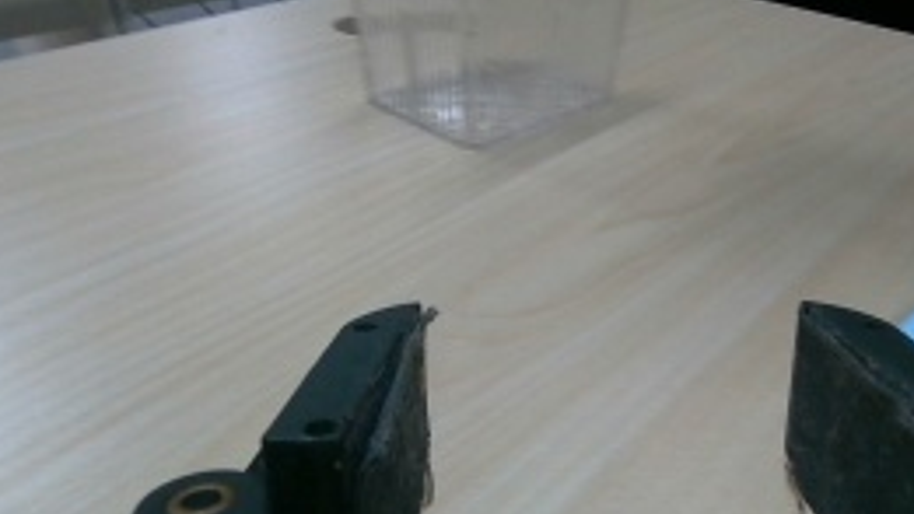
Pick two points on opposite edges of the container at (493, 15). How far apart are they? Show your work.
Physical size ≈ 12.1 cm
Edge pixels: (355, 15), (621, 15)
Size in pixels = 621 - 355 = 266 px
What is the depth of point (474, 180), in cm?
31.3
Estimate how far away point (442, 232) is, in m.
0.280
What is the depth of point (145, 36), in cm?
43.9
